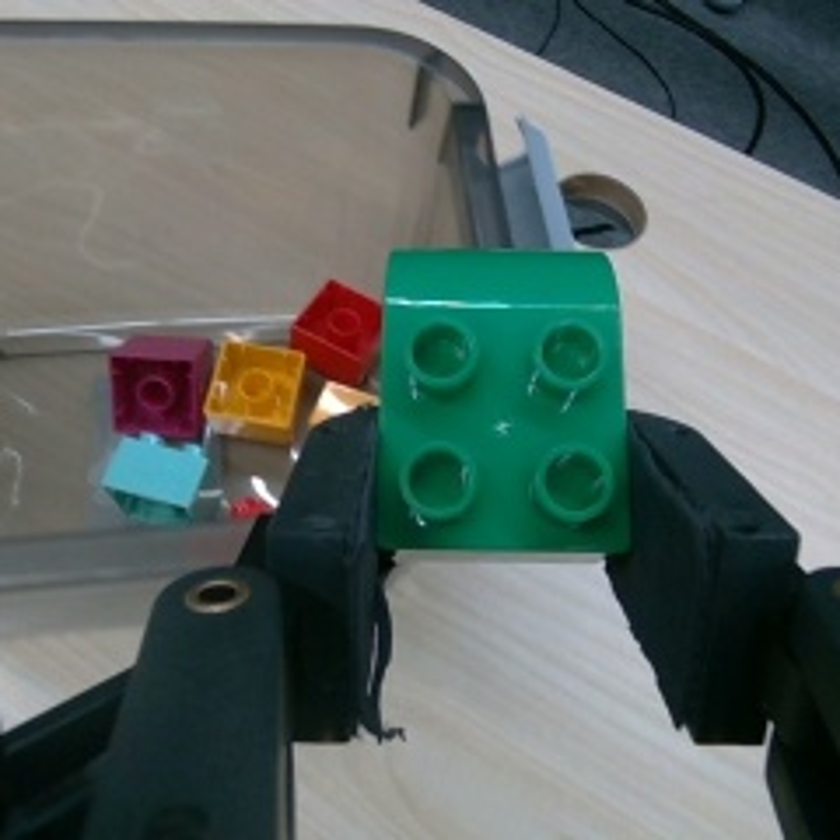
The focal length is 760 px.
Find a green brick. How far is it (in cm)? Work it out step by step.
Location: (502, 404)
Edge pixels: (504, 250), (504, 554)
Span in pixels = 554 − 250 = 304 px
Real span ≈ 4.2 cm
Distance = focal length × real span / span in pixels = 760 × 4.2 / 304 = 10.5 cm
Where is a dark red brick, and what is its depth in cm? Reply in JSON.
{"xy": [159, 383], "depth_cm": 29.1}
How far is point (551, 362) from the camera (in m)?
0.098
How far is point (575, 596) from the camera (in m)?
0.291
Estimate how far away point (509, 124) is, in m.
0.405
